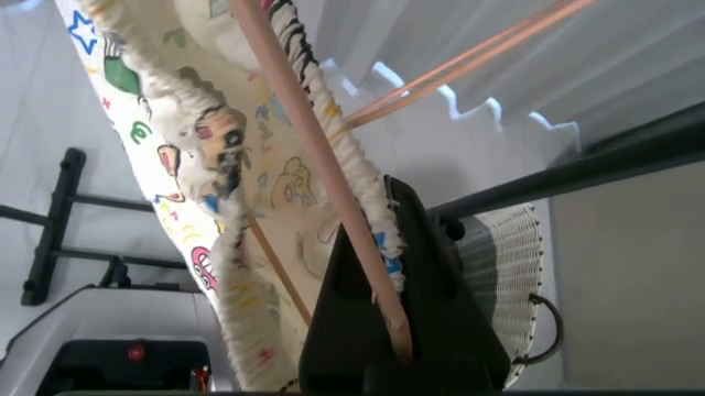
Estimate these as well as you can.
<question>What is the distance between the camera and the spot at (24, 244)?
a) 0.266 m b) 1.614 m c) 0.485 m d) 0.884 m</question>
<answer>d</answer>
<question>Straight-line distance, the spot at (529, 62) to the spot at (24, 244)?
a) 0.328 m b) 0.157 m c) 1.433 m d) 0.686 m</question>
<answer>c</answer>
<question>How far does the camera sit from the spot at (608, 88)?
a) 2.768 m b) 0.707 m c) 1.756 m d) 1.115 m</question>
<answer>d</answer>
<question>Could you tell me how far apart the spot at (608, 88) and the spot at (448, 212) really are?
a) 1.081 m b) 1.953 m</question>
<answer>a</answer>
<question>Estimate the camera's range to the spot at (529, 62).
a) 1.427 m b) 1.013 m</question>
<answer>b</answer>
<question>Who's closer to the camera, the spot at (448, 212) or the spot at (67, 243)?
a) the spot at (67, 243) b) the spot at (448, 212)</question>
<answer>b</answer>
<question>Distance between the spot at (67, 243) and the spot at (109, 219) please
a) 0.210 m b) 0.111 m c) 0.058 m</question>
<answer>b</answer>
